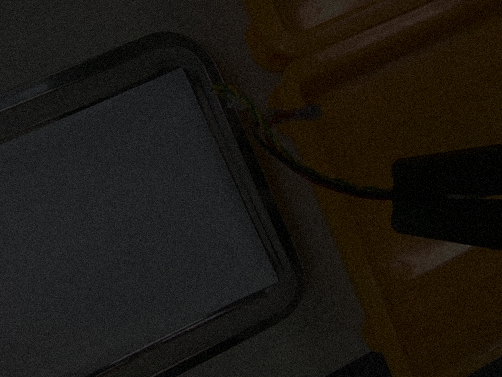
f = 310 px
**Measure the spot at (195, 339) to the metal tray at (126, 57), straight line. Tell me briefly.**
Straight line: 0.240 meters.

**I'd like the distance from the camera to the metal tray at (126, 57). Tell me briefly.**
0.227 meters.

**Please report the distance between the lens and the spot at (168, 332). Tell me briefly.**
Roughly 0.287 meters.

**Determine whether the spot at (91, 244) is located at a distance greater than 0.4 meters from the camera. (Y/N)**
N

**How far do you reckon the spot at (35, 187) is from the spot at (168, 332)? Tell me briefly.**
Close to 0.171 meters.

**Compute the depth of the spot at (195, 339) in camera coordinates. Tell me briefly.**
I'd say 0.277 meters.

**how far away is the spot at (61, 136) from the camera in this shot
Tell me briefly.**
It's about 0.251 meters away.

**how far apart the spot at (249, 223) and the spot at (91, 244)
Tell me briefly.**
My estimate is 0.138 meters.

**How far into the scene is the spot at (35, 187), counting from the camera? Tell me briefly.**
Looks like 0.252 meters.

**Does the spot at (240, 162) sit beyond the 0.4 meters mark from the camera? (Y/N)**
N

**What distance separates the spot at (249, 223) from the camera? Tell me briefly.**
Roughly 0.286 meters.

